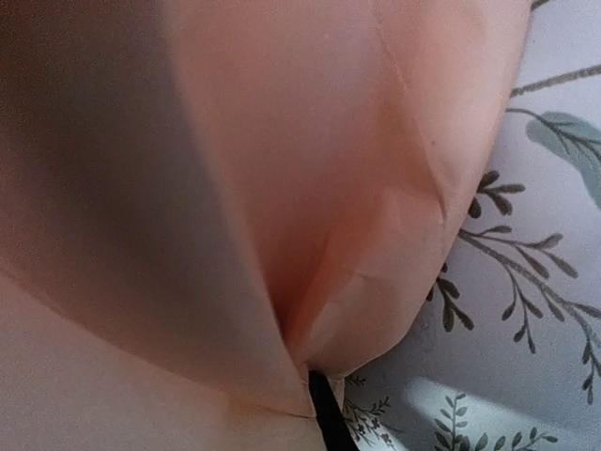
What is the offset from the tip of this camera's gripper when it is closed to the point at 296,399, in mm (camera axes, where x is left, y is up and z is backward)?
(3, 4, 15)

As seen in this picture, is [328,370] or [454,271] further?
[328,370]

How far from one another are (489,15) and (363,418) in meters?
0.12

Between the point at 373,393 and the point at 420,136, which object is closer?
the point at 420,136

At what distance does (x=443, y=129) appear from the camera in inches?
2.38

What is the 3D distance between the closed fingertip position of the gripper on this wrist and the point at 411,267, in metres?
0.05

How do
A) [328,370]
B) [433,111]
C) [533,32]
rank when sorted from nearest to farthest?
[533,32] → [433,111] → [328,370]

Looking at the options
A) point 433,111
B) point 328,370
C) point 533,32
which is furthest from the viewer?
point 328,370

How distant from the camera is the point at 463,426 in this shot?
0.198 feet

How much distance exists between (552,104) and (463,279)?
0.04 m

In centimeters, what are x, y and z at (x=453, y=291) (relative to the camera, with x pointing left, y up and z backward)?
(-3.3, -1.5, -6.4)

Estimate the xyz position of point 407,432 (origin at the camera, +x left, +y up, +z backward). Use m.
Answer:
(-0.031, -0.061, -0.077)

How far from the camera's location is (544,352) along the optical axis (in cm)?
4.5

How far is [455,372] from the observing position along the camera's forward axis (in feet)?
0.21

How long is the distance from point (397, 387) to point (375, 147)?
0.215ft

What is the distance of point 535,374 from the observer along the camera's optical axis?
0.05 m

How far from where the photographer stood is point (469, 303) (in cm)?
6.1

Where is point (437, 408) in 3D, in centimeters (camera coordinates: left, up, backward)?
(-3.5, -4.7, -6.8)

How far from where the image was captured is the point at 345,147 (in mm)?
68

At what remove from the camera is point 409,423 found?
0.08m

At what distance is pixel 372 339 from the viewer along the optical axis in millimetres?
79

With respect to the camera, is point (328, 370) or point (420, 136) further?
point (328, 370)

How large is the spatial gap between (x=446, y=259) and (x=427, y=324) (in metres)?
0.02
